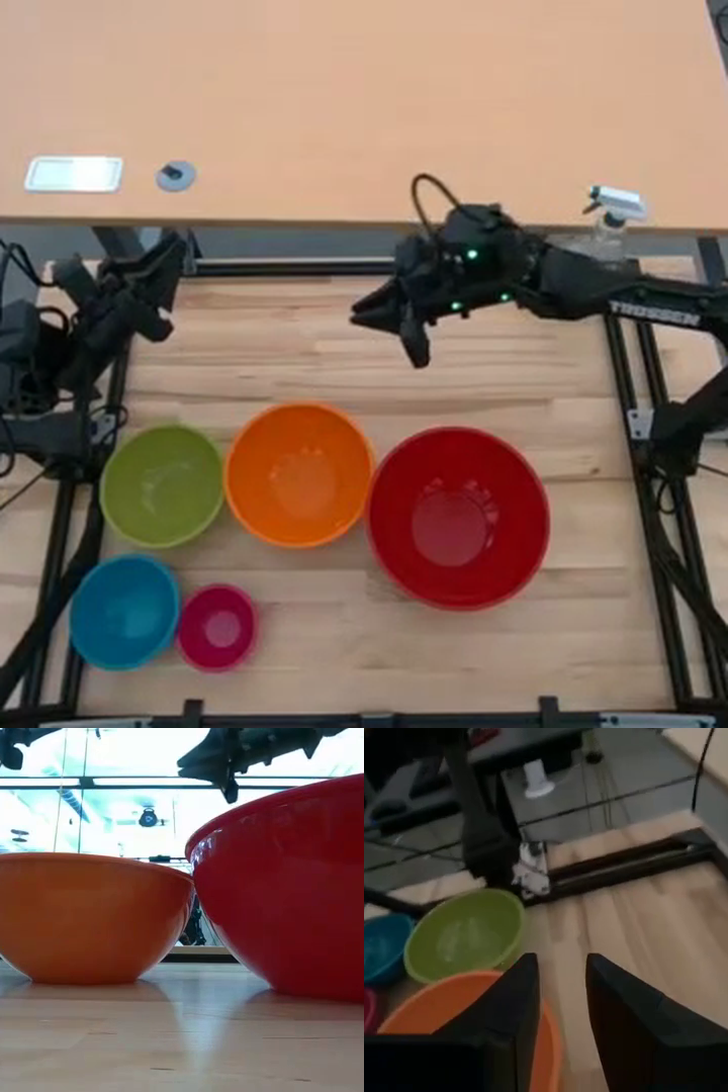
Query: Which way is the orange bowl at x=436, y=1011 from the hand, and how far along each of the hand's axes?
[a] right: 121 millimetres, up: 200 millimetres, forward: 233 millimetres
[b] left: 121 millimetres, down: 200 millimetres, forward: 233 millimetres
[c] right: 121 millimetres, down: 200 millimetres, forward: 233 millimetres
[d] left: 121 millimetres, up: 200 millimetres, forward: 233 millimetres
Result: b
